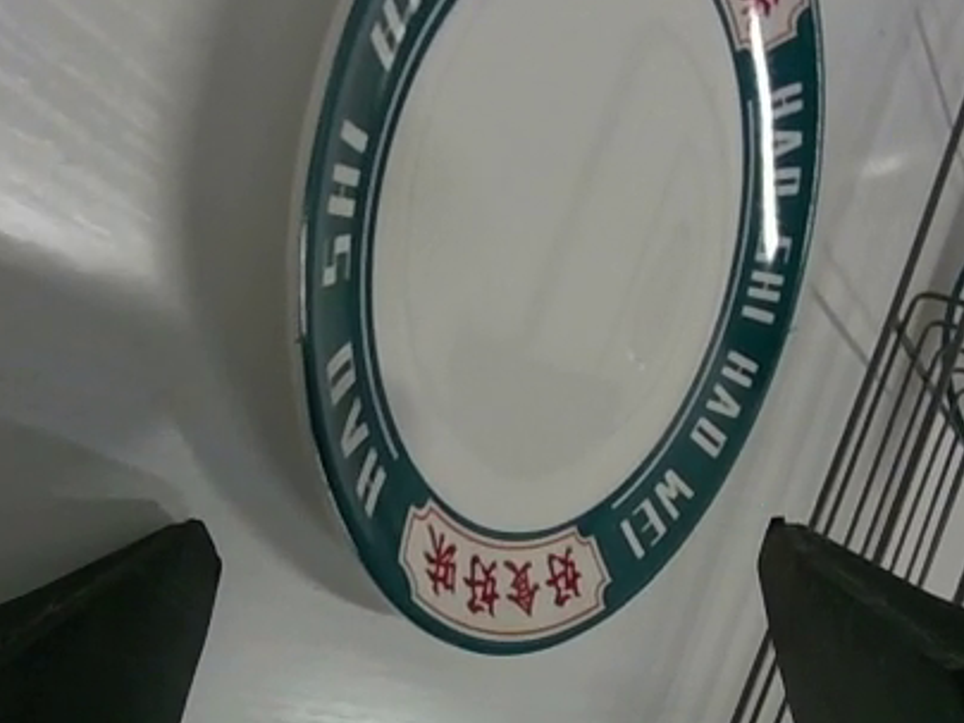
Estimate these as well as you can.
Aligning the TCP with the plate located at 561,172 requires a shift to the right.
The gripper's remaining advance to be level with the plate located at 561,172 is 0.082 meters.
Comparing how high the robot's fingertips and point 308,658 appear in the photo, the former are higher.
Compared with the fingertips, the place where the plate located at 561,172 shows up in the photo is higher.
